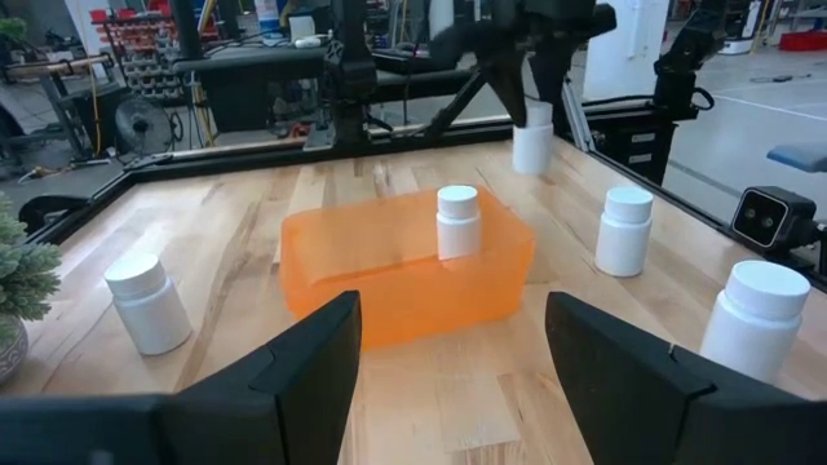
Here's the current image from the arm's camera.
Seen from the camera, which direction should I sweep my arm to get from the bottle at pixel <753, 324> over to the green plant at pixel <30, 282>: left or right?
Left

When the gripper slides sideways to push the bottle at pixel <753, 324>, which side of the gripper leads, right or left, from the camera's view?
Right

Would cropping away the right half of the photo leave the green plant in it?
Yes

